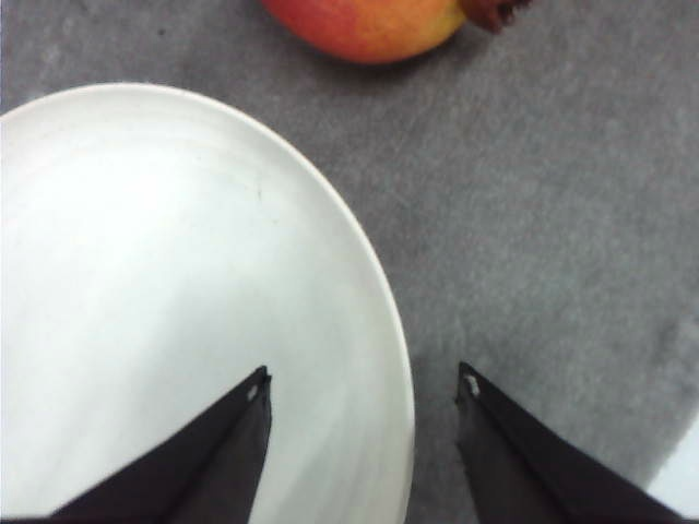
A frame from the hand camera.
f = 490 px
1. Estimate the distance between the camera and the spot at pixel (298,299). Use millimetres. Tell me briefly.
Estimated at 160 mm.
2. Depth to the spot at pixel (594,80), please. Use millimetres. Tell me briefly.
It's 153 mm away.
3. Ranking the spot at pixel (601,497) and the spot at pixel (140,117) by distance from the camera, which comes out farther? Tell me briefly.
Looks like the spot at pixel (140,117).
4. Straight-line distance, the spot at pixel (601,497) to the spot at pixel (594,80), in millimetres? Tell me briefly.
Roughly 126 mm.
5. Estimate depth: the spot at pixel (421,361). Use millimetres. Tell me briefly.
The spot at pixel (421,361) sits about 158 mm away.
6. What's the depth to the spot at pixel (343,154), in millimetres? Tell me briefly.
Approximately 170 mm.
